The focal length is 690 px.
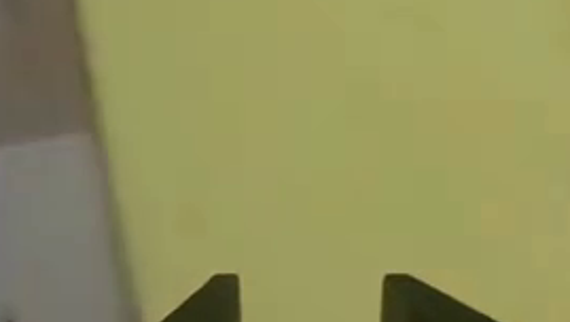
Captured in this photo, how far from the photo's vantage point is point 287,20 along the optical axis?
0.216 meters

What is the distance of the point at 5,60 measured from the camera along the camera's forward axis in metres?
0.191

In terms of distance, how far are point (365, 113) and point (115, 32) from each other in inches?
3.11

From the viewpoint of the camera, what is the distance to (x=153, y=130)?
196mm

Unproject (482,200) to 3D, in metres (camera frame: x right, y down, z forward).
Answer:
(0.060, 0.012, 0.215)

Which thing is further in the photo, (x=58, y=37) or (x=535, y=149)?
(x=535, y=149)

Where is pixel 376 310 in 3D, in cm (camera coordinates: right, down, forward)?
(2.6, 4.3, 19.7)

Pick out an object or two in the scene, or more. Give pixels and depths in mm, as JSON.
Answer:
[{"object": "yellow towel", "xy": [414, 49], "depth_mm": 224}]

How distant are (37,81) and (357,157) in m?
0.096

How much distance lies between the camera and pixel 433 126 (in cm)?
21.8

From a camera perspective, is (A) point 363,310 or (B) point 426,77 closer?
(A) point 363,310

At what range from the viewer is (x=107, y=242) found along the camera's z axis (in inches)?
7.23

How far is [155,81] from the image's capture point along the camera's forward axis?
0.200 m

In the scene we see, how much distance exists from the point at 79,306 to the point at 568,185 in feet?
0.508

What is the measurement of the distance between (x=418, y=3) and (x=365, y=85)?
3.7 cm

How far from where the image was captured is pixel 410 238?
205 mm

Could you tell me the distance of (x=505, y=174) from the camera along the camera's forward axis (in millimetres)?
220
